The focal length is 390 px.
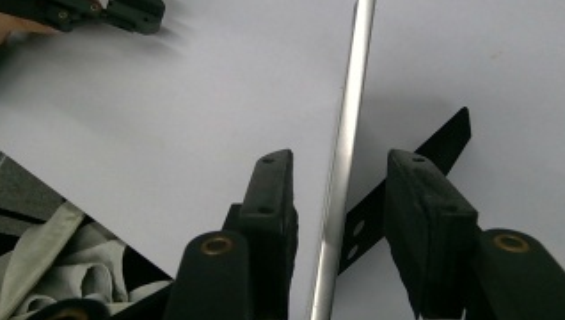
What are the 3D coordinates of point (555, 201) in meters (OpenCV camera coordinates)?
(0.170, 0.026, 0.230)

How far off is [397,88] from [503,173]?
9.2 cm

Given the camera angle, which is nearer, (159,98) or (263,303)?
(263,303)

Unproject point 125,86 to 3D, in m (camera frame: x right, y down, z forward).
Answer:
(-0.141, -0.067, 0.355)

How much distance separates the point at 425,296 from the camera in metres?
0.073

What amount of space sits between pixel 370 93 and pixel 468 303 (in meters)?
0.228

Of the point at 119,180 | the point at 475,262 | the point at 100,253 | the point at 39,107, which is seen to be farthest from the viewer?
the point at 100,253

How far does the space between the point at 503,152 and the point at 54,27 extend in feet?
1.102

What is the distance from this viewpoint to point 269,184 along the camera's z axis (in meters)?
0.087

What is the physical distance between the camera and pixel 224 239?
0.236ft

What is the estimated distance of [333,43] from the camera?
0.298 metres

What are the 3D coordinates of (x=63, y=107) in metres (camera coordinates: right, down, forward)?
(-0.206, -0.049, 0.374)

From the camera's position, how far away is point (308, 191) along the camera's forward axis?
0.283 meters

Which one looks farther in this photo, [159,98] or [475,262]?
[159,98]

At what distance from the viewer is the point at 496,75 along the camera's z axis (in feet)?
0.836

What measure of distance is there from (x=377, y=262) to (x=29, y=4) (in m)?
0.306

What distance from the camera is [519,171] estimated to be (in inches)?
9.43

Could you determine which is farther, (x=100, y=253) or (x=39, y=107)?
(x=100, y=253)

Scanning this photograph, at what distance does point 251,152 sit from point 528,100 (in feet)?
0.654

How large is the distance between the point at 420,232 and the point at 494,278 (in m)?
0.017

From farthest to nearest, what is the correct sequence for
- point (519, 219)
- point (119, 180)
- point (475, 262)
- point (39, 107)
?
point (39, 107)
point (119, 180)
point (519, 219)
point (475, 262)

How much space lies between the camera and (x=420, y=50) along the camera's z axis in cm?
27.5

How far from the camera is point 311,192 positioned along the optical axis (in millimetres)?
282
